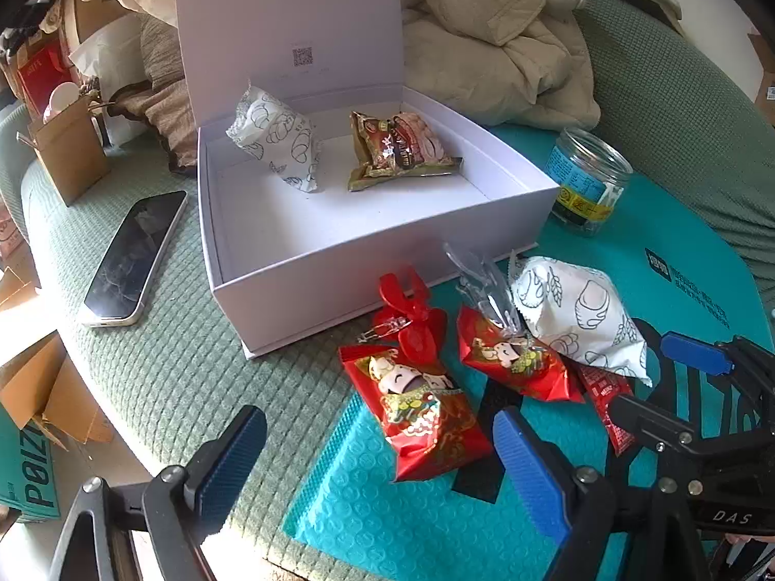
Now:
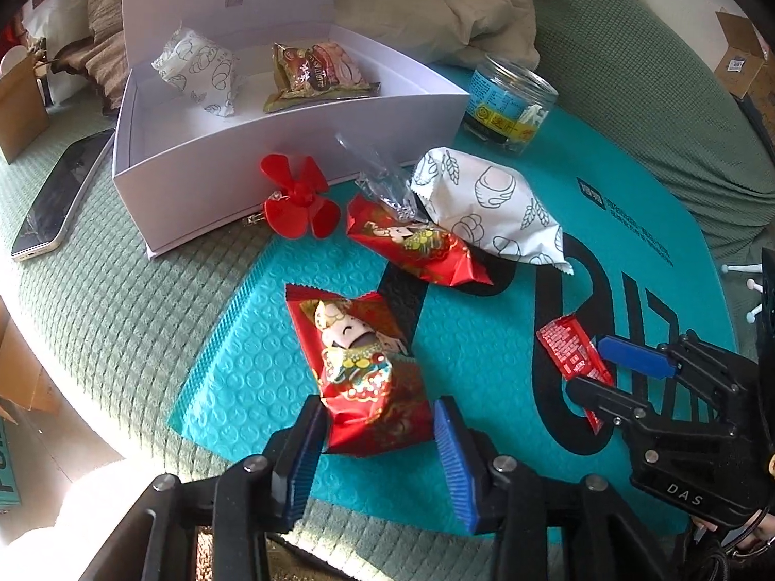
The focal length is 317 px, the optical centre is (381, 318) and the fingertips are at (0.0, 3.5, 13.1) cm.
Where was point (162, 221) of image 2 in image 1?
[264, 327]
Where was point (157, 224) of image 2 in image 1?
[257, 330]
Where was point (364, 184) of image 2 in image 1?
[465, 290]
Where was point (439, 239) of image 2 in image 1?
[541, 360]
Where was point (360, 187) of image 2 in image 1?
[461, 294]
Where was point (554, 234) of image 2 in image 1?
[639, 351]
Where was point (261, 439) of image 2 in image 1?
[376, 545]
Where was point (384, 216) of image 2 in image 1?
[487, 328]
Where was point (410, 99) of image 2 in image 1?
[510, 201]
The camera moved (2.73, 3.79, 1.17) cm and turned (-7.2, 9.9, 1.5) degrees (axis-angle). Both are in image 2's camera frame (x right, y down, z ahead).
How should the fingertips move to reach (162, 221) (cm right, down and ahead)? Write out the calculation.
Same point in image 1: (264, 327)
Lens distortion: too large to triangulate
Depth by eye ~ 12.8 cm
Right of the camera ~ -11.2 cm
Down from the camera ~ -5.0 cm
From the fingertips = (right, down, depth) - fingertips = (-11.2, -5.0, 12.8) - (0.0, 3.5, 13.1) = (-11.2, -8.5, -0.3) cm
Between the fingers? no
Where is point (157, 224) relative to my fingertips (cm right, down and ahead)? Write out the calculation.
Same point in image 1: (257, 330)
Lens distortion: too large to triangulate
Depth by eye ~ 12.8 cm
Right of the camera ~ -11.5 cm
Down from the camera ~ -4.8 cm
From the fingertips = (right, down, depth) - fingertips = (-11.5, -4.8, 12.8) - (0.0, 3.5, 13.1) = (-11.5, -8.3, -0.3) cm
Between the fingers? no
